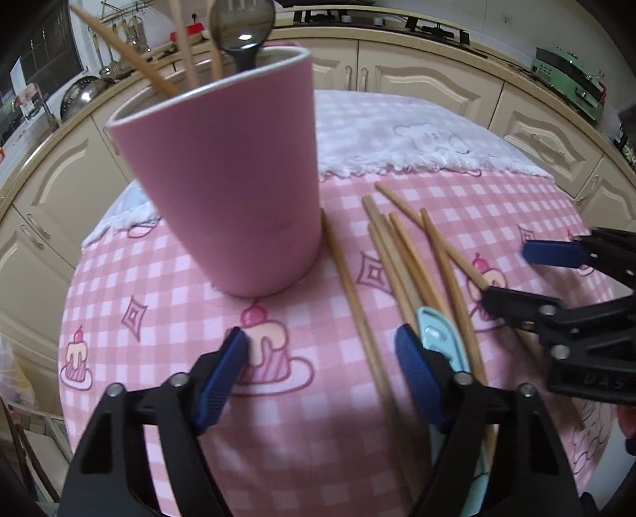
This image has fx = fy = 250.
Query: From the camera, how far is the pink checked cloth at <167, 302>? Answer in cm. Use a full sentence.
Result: The pink checked cloth at <167, 302> has a depth from the camera of 13.2 centimetres.
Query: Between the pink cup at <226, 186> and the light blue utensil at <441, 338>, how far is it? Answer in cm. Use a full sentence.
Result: The segment joining the light blue utensil at <441, 338> and the pink cup at <226, 186> has a length of 11.4 centimetres.
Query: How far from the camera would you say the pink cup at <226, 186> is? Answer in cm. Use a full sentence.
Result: The photo places the pink cup at <226, 186> at a depth of 6.9 centimetres.
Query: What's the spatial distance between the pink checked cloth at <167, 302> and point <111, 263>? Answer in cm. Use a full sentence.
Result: From the pink checked cloth at <167, 302> to point <111, 263> it is 8.3 centimetres.
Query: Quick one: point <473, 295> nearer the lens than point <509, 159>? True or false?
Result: True.
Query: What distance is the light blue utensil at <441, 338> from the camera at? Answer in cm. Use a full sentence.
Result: The estimated depth of the light blue utensil at <441, 338> from the camera is 10.7 centimetres.
